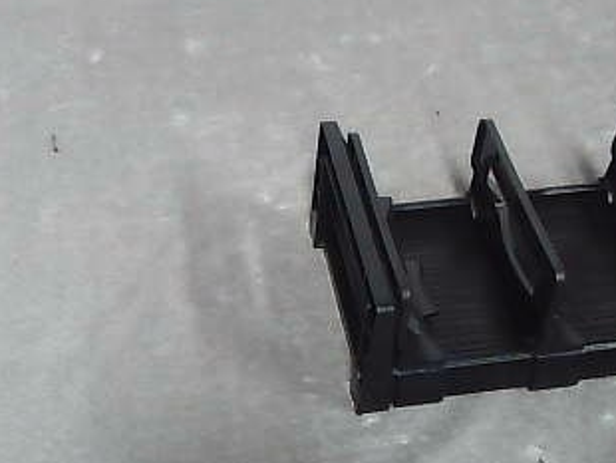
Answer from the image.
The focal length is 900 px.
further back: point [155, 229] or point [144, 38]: Point [144, 38]
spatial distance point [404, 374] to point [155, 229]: 16.6 cm
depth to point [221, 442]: 40.6 cm
